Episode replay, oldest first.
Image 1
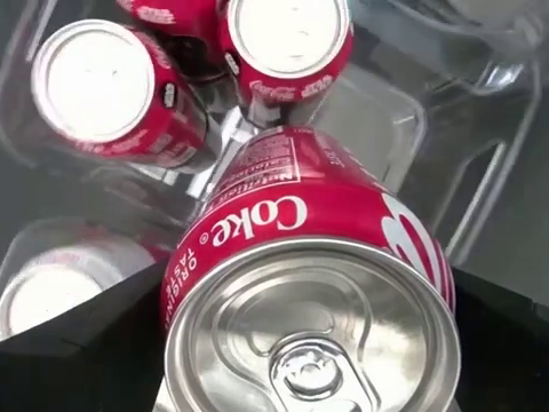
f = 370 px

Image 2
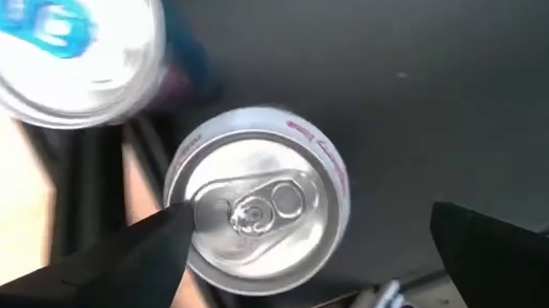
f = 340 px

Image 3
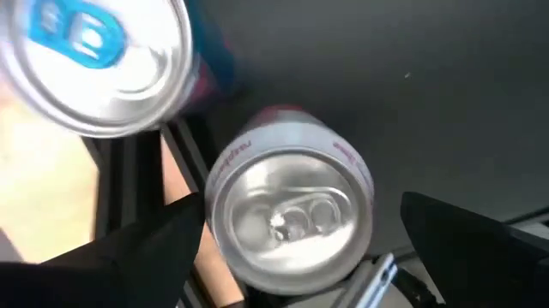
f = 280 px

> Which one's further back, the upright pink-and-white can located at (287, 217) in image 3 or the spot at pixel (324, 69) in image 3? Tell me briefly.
The spot at pixel (324, 69) in image 3 is the farther one.
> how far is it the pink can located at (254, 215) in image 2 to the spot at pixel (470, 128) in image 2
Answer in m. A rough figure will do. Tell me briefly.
Somewhere around 0.19m.
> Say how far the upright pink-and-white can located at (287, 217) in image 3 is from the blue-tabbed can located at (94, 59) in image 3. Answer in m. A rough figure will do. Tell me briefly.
0.07m
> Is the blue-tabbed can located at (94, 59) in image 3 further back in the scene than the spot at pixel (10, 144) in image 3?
No
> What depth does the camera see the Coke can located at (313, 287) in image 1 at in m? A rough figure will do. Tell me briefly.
About 0.07m from the camera.
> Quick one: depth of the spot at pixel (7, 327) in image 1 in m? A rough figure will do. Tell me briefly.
0.17m, roughly.
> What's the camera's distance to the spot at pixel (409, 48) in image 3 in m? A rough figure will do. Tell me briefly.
About 0.19m.
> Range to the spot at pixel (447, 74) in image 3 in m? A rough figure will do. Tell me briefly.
0.20m.
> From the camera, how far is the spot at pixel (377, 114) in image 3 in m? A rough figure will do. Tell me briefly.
Maybe 0.21m.
